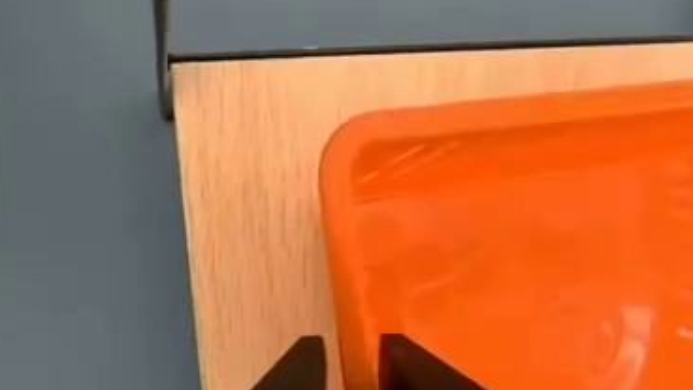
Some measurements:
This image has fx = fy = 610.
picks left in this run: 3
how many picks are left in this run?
3 picks

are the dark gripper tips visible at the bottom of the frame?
Yes, two dark tips show at the bottom edge.

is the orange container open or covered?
It's open, with no lid on it.

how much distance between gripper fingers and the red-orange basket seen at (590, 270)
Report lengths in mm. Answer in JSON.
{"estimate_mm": 91}

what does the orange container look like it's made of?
It looks like shiny plastic.

